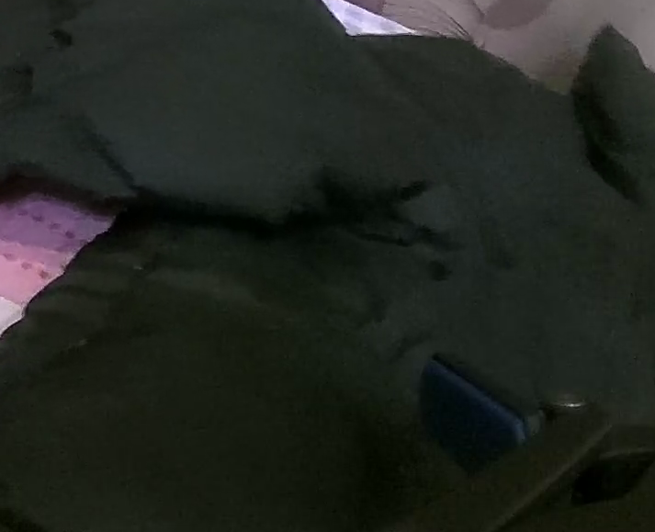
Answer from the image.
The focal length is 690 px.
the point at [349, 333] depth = 0.186 meters
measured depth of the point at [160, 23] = 0.233 meters
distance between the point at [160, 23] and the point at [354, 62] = 0.076 meters
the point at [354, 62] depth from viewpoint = 0.256 meters
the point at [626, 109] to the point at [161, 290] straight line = 0.353 meters
